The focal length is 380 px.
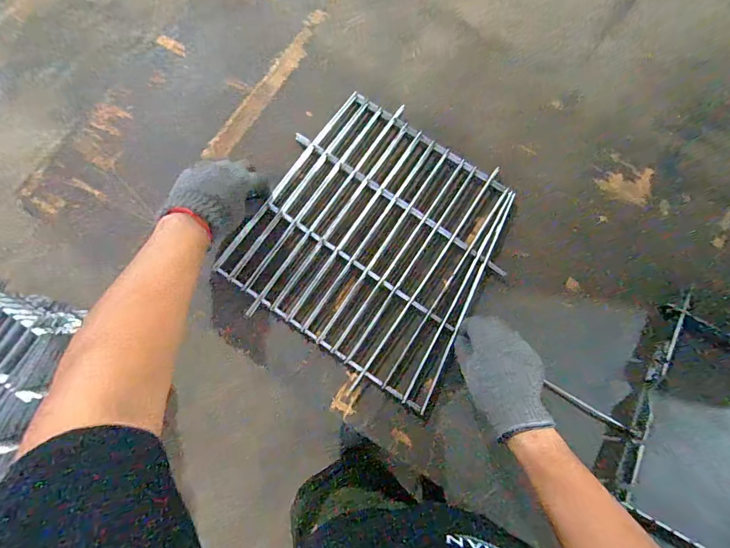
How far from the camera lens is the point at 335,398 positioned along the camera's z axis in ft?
1.682

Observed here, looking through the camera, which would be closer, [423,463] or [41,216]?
[423,463]

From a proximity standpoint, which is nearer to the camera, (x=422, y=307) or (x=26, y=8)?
(x=422, y=307)

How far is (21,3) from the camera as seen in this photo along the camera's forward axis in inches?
59.49

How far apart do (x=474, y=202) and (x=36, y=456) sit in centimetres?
54.8

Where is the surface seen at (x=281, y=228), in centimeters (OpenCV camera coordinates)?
(-12.3, -6.7, 55.2)

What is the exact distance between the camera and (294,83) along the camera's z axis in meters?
0.623

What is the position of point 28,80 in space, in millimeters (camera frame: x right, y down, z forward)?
(-1347, -772, 1510)

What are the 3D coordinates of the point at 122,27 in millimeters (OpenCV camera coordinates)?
(-952, -968, 1480)

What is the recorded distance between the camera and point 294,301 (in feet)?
1.744

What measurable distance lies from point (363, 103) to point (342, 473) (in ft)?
1.771

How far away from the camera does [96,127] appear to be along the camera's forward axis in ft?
1.853

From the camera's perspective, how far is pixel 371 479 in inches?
18.83

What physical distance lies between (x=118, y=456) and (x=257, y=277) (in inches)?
12.48

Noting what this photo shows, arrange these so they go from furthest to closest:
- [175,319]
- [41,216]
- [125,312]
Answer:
1. [41,216]
2. [175,319]
3. [125,312]

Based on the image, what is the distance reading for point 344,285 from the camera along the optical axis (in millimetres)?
539

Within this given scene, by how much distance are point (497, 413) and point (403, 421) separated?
12.4cm

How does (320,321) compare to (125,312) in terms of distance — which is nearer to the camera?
(125,312)

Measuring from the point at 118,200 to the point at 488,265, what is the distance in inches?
21.84

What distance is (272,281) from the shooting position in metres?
0.537

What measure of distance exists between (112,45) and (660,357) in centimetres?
197.6

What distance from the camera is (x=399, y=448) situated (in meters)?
0.490

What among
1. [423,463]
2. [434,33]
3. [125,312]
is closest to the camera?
[125,312]
